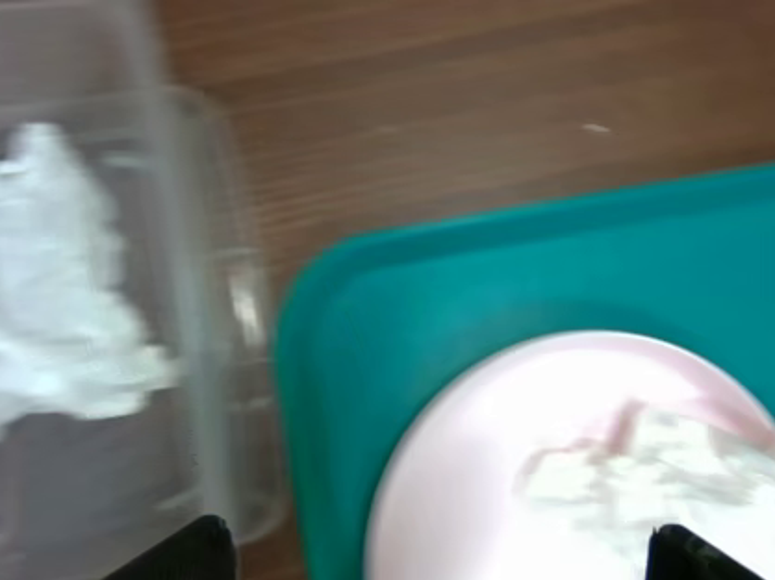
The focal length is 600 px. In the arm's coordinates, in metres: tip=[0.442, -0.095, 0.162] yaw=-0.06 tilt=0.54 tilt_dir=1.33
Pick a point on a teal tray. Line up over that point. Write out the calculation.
Teal tray: at (768, 265)
Going straight down, the gripper lands at: (400, 446)
Error right in the picture ≈ 0.170 m
Error up in the picture ≈ 0.082 m
Picture right, in the arm's axes = (cos(yaw), sin(yaw)) = (cos(-0.06), sin(-0.06)) = (0.998, -0.060)
Picture up, in the arm's axes = (-sin(yaw), cos(yaw)) = (0.060, 0.998)
Move = error right · picture right + error up · picture up = 0.170 · (0.998, -0.060) + 0.082 · (0.060, 0.998) = (0.175, 0.072) m
Goal = tip + move = (0.442, -0.095) + (0.175, 0.072) = (0.617, -0.023) m
Distance to move = √(0.175² + 0.072²) = 0.189 m
Lined up already (within 0.02 m)? 0.189 ≥ 0.02, so no
